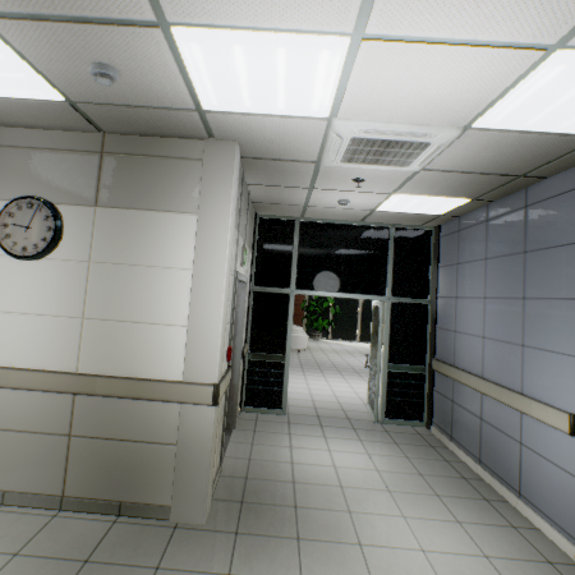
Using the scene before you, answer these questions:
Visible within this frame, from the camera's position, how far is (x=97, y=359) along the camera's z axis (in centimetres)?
355

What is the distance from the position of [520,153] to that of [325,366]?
9306 mm

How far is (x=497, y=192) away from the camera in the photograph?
4.68 m

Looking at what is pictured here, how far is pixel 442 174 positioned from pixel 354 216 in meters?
2.45

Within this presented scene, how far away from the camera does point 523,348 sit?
439 centimetres

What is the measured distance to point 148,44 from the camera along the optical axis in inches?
85.4

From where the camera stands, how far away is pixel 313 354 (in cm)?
1433

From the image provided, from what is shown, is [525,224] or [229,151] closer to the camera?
[229,151]

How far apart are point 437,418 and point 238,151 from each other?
200 inches

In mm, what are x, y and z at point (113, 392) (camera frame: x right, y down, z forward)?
(-1494, 884, 3495)

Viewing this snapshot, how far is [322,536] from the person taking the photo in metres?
3.54

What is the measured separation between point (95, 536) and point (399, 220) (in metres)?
5.60

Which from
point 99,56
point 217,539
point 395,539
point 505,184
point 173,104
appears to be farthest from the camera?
point 505,184

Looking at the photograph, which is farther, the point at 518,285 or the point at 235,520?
the point at 518,285

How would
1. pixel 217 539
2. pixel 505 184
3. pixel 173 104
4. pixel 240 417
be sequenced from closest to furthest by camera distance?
pixel 173 104
pixel 217 539
pixel 505 184
pixel 240 417

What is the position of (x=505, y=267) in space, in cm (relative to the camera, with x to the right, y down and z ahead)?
(248, -25, 478)

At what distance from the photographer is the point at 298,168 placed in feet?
13.9

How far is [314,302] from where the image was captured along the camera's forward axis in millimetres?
18792

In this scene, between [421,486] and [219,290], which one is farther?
[421,486]

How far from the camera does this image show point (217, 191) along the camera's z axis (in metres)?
3.57

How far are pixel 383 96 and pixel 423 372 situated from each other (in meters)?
5.28

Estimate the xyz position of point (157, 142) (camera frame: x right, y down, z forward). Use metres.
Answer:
(-1.19, -1.33, 3.58)

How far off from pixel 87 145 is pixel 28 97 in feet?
2.22
